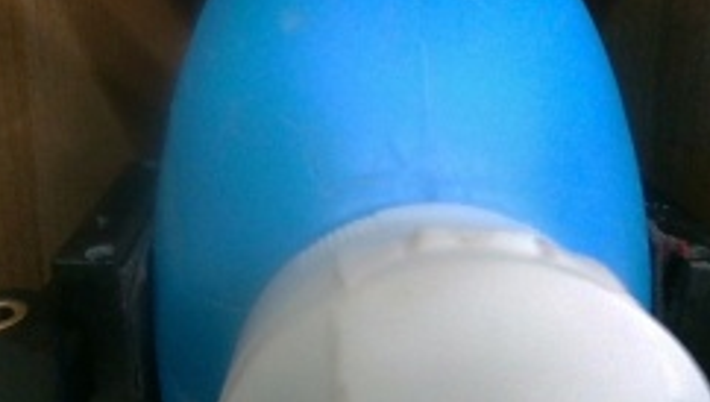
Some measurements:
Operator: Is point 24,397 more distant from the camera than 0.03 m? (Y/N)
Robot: Y
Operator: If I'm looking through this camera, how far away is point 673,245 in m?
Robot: 0.079 m
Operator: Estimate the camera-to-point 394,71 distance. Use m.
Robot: 0.072 m
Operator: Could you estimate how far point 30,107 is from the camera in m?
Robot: 0.076 m
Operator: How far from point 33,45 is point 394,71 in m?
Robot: 0.046 m
